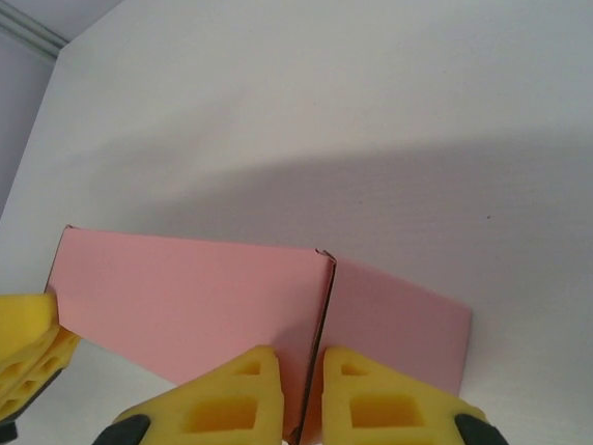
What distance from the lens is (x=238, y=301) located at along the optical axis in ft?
0.333

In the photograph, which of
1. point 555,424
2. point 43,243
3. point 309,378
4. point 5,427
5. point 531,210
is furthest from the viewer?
point 43,243

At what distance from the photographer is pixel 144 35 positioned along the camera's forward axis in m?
0.459

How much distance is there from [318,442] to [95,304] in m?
0.101

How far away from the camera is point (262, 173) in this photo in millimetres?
264

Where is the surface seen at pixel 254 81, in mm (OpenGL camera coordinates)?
(-31, 106, -301)

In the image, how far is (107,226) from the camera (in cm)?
37.5

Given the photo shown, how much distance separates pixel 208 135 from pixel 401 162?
171 mm

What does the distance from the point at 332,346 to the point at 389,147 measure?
14.2cm

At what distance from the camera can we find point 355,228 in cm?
20.8

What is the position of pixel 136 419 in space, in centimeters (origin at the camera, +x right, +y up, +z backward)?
(-2.5, -3.0, -6.3)

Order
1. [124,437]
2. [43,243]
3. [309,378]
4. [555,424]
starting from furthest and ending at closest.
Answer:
[43,243]
[555,424]
[309,378]
[124,437]

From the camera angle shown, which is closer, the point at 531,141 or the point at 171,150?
the point at 531,141

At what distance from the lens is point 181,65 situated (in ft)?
1.249

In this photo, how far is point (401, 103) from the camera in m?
0.213

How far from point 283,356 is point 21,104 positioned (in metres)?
0.761

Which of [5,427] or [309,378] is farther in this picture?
[5,427]

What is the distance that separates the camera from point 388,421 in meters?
0.072

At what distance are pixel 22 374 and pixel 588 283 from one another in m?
0.237

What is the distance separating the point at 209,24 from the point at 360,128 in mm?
228

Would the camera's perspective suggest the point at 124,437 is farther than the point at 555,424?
No

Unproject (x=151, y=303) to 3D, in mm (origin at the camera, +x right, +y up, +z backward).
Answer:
(-44, -25, -125)

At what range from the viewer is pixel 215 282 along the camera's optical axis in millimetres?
109
